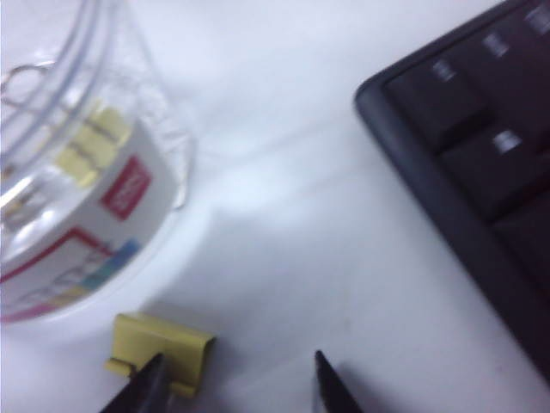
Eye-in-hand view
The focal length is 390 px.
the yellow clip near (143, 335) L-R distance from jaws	Left: 2.7 cm
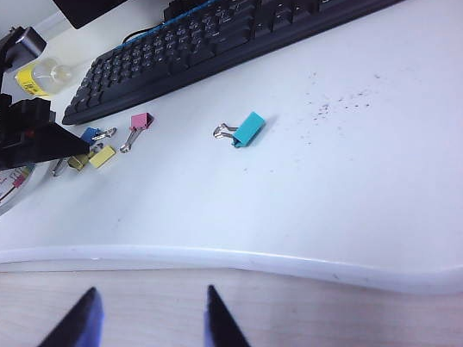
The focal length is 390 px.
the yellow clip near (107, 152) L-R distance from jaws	Left: 8.4 cm
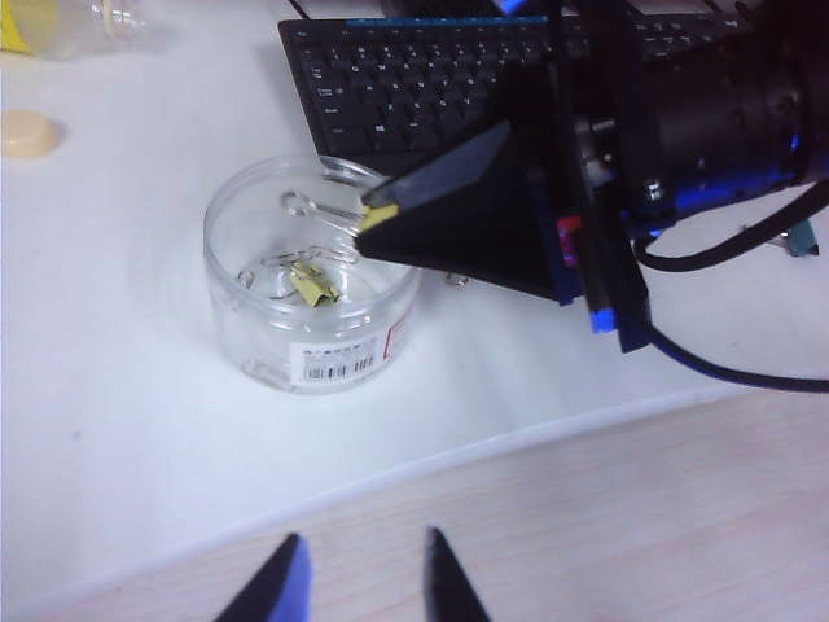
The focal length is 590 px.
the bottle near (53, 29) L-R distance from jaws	Left: 24.6 cm
